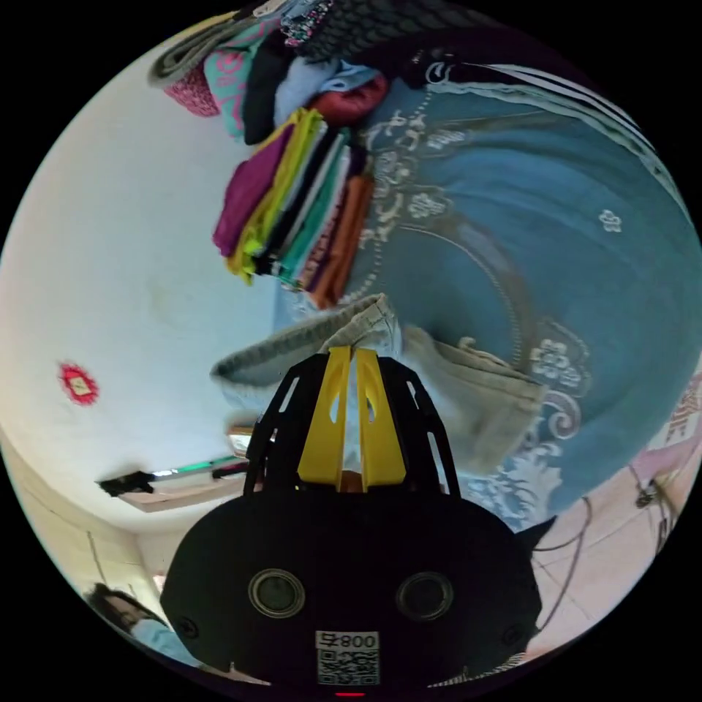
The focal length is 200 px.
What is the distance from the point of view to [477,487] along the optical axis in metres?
0.315

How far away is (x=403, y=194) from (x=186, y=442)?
223.6 centimetres

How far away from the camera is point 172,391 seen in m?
1.076

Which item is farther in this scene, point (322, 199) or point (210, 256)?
point (210, 256)

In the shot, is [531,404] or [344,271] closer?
[531,404]

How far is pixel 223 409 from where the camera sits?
1.435 meters

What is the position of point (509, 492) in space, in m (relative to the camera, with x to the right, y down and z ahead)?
(0.286, 0.250, 0.260)

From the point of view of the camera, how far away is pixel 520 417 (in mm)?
255

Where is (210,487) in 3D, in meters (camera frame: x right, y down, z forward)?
(-2.111, 1.935, 2.228)

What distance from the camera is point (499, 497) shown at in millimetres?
274

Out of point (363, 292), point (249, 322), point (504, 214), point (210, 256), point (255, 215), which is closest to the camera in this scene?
point (504, 214)

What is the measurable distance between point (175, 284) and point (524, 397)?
134.9 cm

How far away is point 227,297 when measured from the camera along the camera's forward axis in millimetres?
991

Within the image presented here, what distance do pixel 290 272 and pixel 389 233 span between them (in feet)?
0.867

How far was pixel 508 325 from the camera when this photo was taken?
26.2 cm

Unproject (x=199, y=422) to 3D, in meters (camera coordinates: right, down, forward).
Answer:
(-1.274, 0.544, 1.362)

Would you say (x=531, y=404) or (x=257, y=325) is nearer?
(x=531, y=404)

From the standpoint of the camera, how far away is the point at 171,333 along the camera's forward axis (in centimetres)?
88.8

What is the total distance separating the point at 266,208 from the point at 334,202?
0.569ft

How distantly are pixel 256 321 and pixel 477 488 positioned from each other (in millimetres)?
1314

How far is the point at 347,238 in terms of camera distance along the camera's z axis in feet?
1.615

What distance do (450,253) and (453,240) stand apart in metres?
0.024

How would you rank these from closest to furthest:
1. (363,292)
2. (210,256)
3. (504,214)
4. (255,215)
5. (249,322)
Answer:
(504,214) < (255,215) < (363,292) < (210,256) < (249,322)
